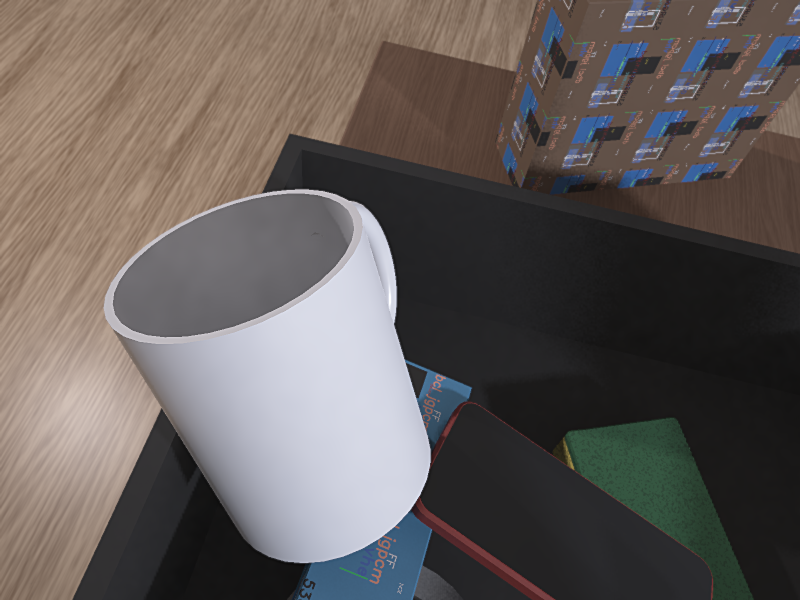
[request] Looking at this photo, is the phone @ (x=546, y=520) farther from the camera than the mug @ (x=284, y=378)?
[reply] Yes.
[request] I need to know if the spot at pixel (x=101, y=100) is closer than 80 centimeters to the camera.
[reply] No.
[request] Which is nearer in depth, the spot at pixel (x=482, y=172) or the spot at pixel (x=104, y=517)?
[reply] The spot at pixel (x=482, y=172).
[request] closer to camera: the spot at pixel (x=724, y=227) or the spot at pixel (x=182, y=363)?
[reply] The spot at pixel (x=182, y=363).
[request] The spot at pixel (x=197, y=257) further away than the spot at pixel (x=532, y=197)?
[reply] No.
